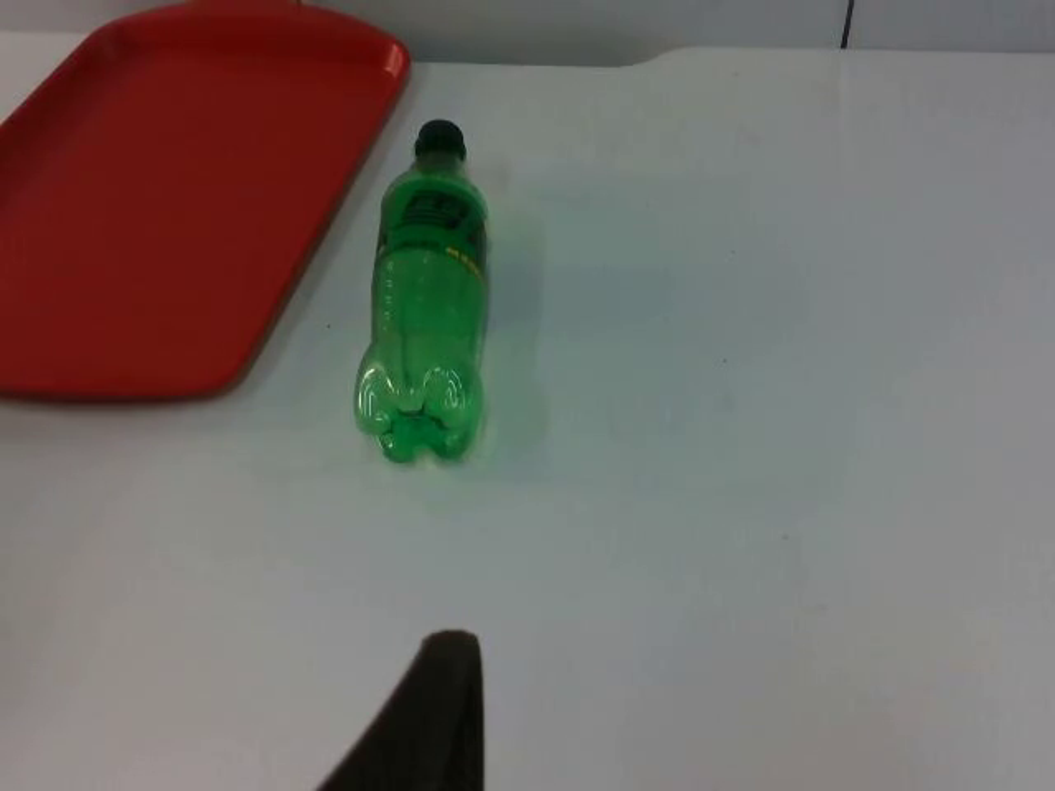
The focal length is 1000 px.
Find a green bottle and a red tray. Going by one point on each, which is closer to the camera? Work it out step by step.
Green bottle: at (419, 396), depth ≈ 46.0 cm
Red tray: at (182, 160), depth ≈ 67.4 cm
Depths: 46.0 < 67.4
Closer to the camera: green bottle
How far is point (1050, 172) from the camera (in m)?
0.61
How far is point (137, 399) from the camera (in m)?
0.53
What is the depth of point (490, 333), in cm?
55.3
